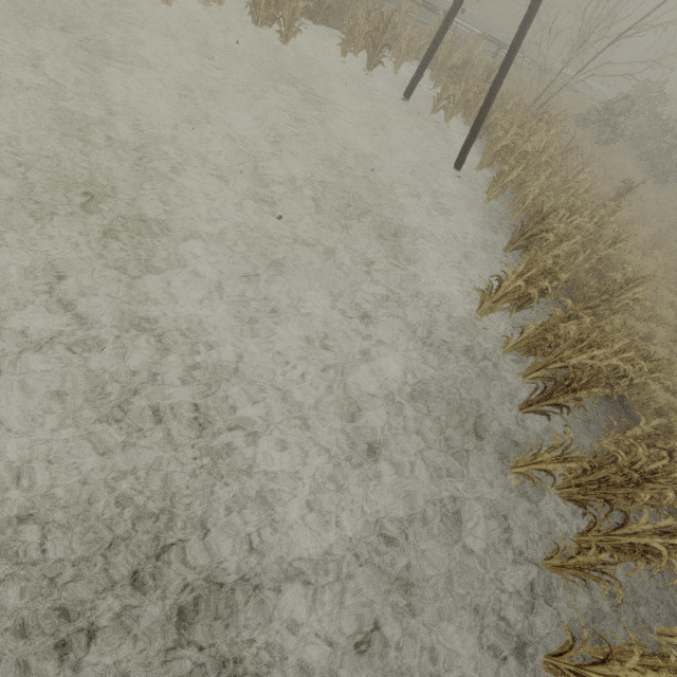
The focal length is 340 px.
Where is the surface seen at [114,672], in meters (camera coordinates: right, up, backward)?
(-2.02, -3.01, -3.05)

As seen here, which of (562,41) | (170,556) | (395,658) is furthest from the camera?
(562,41)

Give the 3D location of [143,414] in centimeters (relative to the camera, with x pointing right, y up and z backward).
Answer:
(-241, -93, -418)

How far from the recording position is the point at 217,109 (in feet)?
26.2

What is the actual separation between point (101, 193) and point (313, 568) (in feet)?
21.4

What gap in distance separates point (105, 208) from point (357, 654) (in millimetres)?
7095

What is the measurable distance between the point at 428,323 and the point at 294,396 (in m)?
3.31

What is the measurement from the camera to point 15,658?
289 cm

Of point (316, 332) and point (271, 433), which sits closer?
point (271, 433)

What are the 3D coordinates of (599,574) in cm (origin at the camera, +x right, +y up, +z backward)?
(413, -375, -537)

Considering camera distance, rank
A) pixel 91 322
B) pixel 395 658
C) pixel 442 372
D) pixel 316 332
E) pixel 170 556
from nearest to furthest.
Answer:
pixel 170 556 < pixel 395 658 < pixel 91 322 < pixel 316 332 < pixel 442 372

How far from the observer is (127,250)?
5254 mm

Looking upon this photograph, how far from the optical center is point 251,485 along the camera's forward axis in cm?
421

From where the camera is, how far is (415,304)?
700cm

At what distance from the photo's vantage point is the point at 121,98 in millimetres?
6957

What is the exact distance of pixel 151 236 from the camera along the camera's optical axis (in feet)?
18.2

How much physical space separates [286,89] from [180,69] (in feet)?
9.18

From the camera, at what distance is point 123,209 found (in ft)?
18.4

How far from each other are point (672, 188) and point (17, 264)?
29.2 metres

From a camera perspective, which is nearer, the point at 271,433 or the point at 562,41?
the point at 271,433

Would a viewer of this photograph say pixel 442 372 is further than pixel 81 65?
No

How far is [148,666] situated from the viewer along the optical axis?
124 inches

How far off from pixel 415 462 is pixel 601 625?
3.54 m
